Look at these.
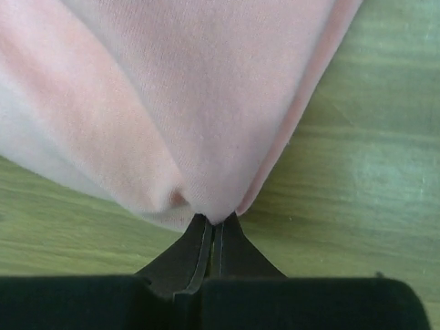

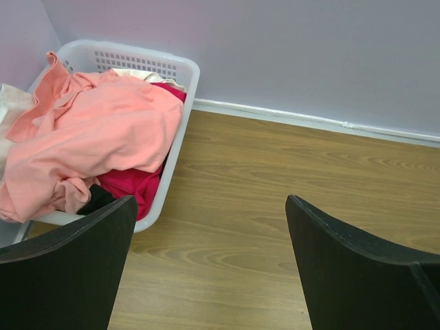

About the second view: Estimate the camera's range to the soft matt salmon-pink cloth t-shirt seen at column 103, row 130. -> Around 35.6 cm
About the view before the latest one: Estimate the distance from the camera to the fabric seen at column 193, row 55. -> Around 13.4 cm
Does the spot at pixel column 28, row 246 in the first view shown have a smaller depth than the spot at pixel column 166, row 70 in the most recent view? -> Yes
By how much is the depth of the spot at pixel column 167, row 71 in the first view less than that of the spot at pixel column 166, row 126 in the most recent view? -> 27.2 cm
